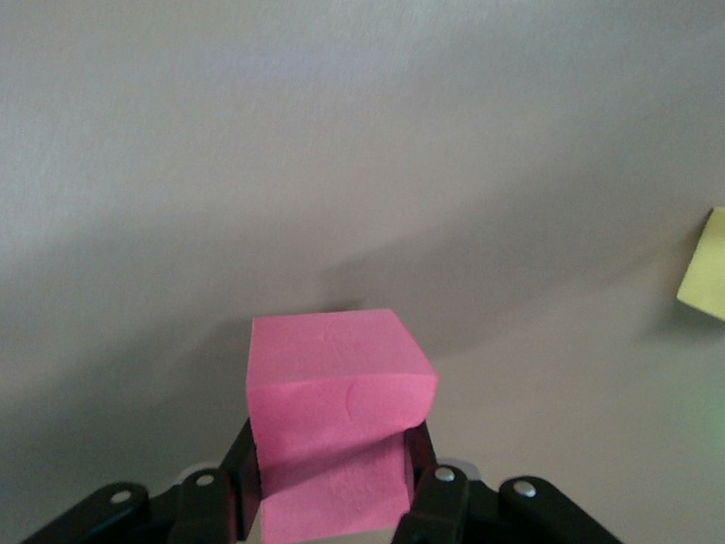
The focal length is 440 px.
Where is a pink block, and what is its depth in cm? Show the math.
Pixel: (341, 380)
Endpoints: (253, 432), (422, 419)
Span in the image = sqrt((422 - 253)^2 + (432 - 419)^2) = 169 px
Physical span ≈ 5.0 cm
Depth = focal length * physical span / span in the image = 440 * 5.0 / 169 = 13.0 cm
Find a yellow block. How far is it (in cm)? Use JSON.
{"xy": [700, 291], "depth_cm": 25.5}
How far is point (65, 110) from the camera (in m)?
0.190
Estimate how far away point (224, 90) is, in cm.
19.6
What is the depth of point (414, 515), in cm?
9.3
